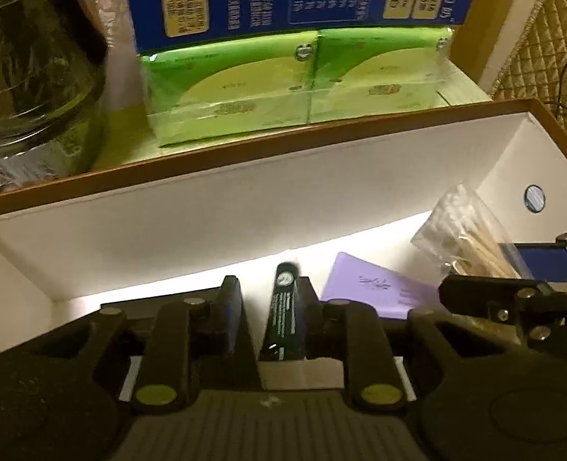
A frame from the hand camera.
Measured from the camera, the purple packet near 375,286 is 24 centimeters away.
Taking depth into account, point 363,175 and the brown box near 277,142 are 6 centimeters apart.
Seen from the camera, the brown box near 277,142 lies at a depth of 17 centimeters.
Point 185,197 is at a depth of 18 centimeters.
